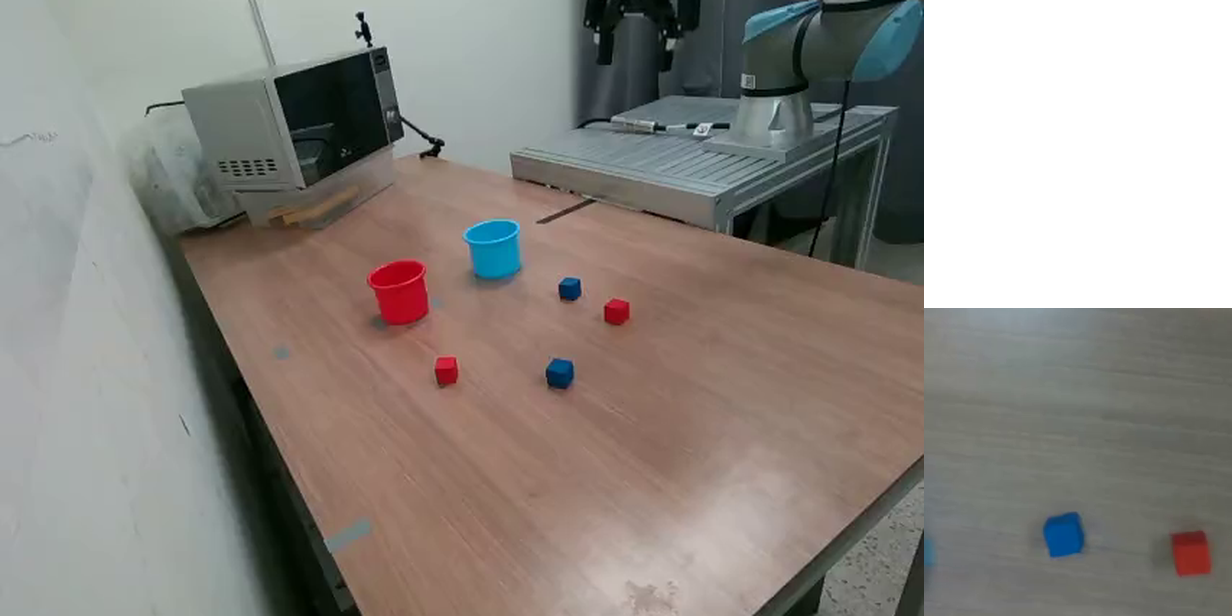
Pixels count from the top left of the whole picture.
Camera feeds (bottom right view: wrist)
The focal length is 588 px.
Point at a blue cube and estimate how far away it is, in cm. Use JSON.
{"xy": [1064, 536], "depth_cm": 45.6}
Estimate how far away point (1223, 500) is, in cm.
46.4
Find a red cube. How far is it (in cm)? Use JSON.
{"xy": [1191, 551], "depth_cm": 44.8}
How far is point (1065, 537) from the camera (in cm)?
45.6
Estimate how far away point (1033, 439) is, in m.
0.468
